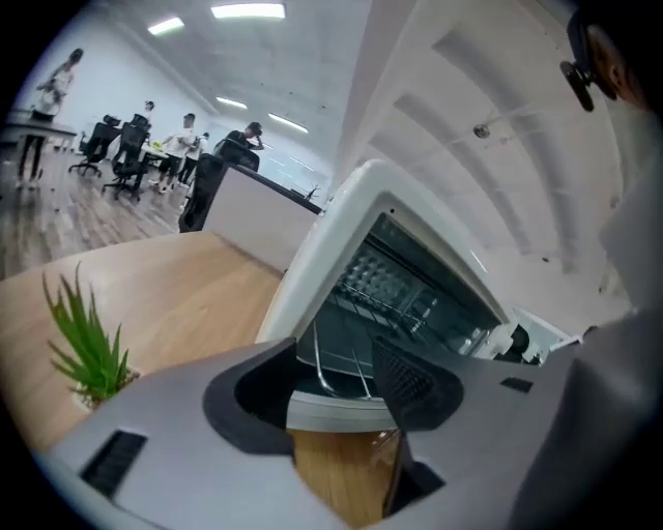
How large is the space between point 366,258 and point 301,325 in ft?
0.907

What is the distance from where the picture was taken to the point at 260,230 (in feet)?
1.585

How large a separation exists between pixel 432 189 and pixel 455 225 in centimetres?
139.2

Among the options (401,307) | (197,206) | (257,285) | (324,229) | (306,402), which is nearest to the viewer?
(324,229)

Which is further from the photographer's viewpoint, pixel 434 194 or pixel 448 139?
pixel 434 194

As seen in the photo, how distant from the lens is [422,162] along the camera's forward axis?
9.807ft

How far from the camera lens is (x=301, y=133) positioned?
3.560 metres

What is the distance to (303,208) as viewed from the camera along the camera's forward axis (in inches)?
19.17

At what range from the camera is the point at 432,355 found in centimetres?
5.8

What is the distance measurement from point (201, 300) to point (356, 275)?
12.99 inches

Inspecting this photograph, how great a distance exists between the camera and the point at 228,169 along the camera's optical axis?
16.92 inches

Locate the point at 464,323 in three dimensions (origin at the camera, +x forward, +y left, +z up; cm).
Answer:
(24.8, -26.2, -12.3)

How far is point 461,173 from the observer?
8.336 feet

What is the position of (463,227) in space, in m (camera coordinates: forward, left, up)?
(4.001, -4.034, 1.107)

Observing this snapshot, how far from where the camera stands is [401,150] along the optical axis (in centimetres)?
302.9

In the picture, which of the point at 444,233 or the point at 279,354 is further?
the point at 444,233

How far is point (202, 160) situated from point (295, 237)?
1.057 meters

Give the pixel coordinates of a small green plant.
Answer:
(88, 347)
